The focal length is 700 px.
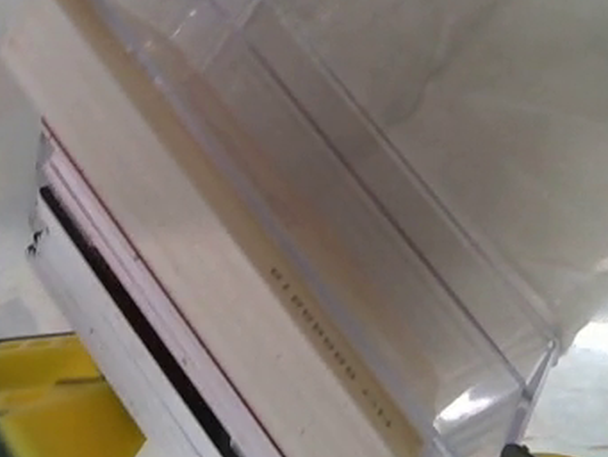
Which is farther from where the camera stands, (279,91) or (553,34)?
(279,91)

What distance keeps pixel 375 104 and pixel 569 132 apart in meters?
0.041

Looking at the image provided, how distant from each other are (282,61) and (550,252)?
0.241 feet

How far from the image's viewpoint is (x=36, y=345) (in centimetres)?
22.6

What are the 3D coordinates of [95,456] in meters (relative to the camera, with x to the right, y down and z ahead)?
(-0.051, 0.056, 0.165)

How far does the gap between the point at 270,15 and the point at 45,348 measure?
0.129 metres

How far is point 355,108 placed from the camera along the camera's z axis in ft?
0.534

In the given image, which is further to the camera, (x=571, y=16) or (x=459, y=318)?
(x=459, y=318)

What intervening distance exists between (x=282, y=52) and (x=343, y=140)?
0.026 meters

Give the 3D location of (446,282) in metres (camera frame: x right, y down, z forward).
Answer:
(0.032, 0.012, 0.166)

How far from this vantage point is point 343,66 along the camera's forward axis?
0.161m

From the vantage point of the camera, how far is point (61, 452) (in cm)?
15.8

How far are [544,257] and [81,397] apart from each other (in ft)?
0.362

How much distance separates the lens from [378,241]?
173 mm

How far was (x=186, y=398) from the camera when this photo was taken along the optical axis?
13.5 cm

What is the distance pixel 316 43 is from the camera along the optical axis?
163 millimetres

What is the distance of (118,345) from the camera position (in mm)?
146

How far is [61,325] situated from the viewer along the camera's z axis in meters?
0.302

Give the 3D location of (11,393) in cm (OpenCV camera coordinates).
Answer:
(-7.5, 4.2, 17.1)
